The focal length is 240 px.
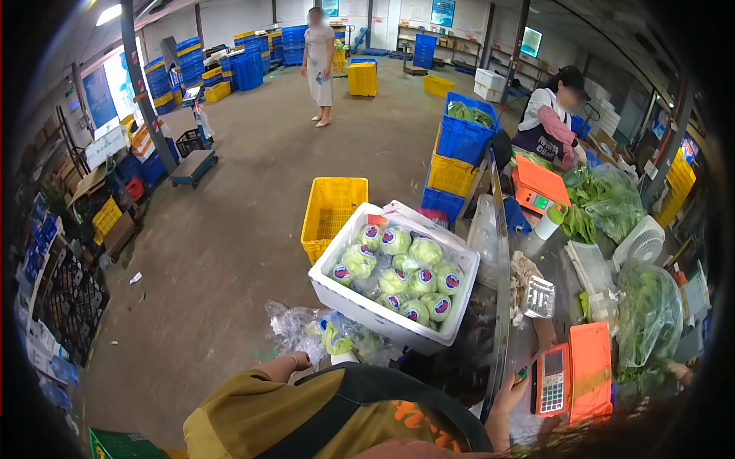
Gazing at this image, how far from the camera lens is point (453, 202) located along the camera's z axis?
5.499ft

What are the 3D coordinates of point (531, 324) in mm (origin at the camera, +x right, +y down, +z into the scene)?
(533, 296, 558)

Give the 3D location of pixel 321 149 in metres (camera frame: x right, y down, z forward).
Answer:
(-0.474, -0.924, 2.506)

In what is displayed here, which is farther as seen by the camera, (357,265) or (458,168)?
(458,168)

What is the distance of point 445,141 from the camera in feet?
4.35

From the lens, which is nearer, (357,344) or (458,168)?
(357,344)

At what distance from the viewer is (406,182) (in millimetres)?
2098

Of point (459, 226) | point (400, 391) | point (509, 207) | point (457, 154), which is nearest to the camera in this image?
point (400, 391)

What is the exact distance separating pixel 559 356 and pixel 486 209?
1126 mm

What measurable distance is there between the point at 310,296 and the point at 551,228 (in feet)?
4.50

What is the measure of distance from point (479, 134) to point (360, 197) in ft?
3.11

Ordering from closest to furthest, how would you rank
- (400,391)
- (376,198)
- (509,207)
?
(400,391)
(509,207)
(376,198)

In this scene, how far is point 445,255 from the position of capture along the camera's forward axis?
38.71 inches

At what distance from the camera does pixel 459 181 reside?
1.52 meters

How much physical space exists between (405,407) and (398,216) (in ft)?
2.81

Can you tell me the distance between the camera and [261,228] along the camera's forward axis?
5.823 feet

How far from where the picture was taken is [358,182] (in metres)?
1.68

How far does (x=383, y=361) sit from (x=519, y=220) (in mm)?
865

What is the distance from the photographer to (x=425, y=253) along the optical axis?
932 mm

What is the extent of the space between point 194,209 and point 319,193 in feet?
4.27

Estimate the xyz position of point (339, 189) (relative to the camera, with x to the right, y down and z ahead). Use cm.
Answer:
(-18.0, -31.0, 172.2)

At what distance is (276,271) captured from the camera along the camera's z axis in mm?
1556

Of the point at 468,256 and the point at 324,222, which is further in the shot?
the point at 324,222
